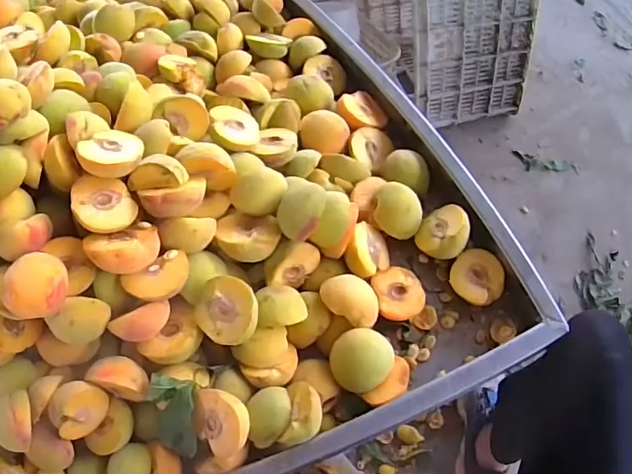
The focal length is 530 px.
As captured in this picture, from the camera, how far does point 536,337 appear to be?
0.49 metres

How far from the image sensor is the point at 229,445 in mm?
434

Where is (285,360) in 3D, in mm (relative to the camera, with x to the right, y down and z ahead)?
(-28, 120, 505)

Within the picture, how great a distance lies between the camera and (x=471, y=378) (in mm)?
471

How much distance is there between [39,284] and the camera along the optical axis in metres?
0.41

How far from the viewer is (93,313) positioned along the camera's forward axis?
0.44m

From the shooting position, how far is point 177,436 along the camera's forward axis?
456 millimetres

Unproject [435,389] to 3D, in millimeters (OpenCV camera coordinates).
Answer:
(115, 134, 463)

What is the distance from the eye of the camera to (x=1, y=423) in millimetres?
417

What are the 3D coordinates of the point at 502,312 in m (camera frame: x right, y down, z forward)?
(0.209, 0.074, 0.554)

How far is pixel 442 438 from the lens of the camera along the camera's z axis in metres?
0.85

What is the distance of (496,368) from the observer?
1.570ft
